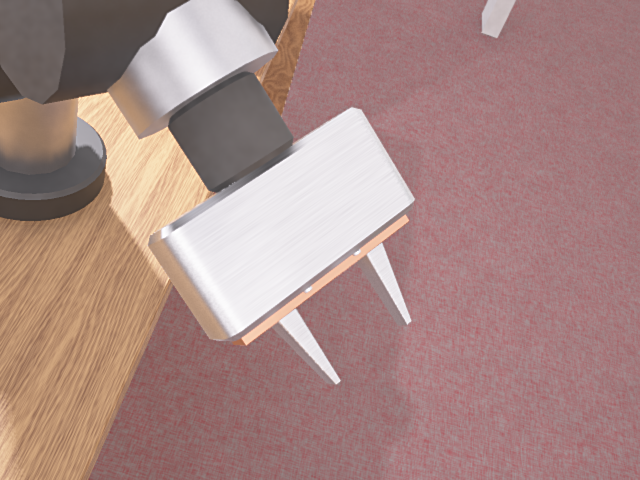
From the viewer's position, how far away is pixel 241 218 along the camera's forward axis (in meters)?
0.36

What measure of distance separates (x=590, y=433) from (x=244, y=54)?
1.51 meters

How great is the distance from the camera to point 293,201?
373 millimetres

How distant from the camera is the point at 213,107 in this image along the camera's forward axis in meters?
0.36

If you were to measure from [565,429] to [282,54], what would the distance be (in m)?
1.03

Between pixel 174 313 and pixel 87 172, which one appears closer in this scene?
pixel 87 172

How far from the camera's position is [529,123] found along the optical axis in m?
2.50

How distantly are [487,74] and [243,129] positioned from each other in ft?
8.00

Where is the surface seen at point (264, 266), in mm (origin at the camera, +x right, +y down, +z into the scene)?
(-27, 13, 363)

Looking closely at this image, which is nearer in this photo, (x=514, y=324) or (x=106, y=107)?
(x=106, y=107)

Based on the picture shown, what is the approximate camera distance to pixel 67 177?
0.71 m

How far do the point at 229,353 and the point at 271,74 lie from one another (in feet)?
2.13

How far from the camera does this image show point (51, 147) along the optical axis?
0.68m

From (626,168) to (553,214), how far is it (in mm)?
469

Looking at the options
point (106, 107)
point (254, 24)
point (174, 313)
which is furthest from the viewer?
point (174, 313)

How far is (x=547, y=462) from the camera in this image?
154.9 cm

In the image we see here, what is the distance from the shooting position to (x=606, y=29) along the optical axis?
10.608 ft

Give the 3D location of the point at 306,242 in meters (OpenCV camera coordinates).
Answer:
(-0.007, 0.001, 0.374)

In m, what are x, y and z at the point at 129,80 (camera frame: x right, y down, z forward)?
(-0.087, -0.073, 0.346)

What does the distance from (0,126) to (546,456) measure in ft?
4.23

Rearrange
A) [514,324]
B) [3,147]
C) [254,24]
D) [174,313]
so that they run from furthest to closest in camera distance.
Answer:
[514,324]
[174,313]
[3,147]
[254,24]

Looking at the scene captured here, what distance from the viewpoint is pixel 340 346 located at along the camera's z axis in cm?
161.5
